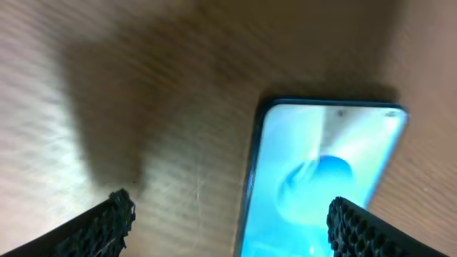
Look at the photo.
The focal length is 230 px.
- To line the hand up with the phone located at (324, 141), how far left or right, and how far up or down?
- Right: 4.4 centimeters / up: 2.0 centimeters
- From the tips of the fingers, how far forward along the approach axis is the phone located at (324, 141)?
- 2.2 centimeters
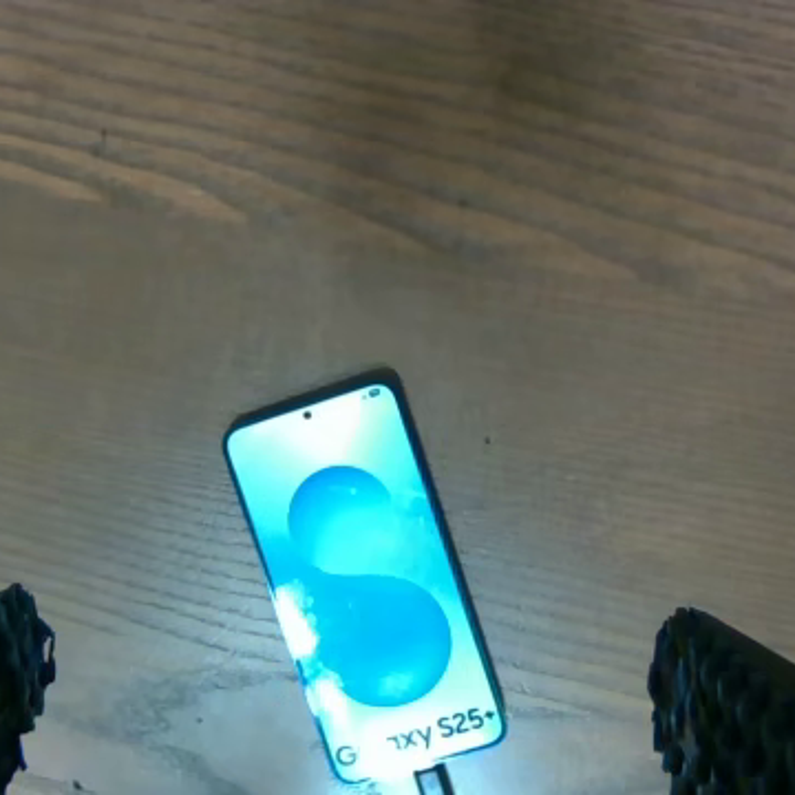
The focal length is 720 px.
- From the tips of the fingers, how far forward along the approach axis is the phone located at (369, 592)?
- 15.6 centimeters
